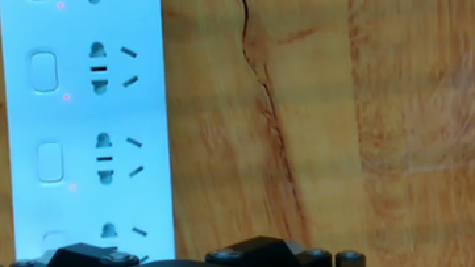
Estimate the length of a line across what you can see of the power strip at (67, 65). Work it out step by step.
Actual size ≈ 7.3 cm
Opposite edges: (4, 69), (163, 60)
Size in the image = √((163 − 4)² + (69 − 60)²) = 159 px
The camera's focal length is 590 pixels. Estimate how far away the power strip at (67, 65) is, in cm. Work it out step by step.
Distance = focal length × actual size ÷ size in the image = 590 × 7.3 ÷ 159 = 27.1 cm
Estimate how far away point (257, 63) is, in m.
0.310
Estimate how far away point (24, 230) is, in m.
0.276
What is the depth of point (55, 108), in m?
0.275
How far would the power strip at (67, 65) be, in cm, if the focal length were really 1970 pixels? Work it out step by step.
Distance = focal length × actual size ÷ size in the image = 1970 × 7.3 ÷ 159 = 90.4 cm
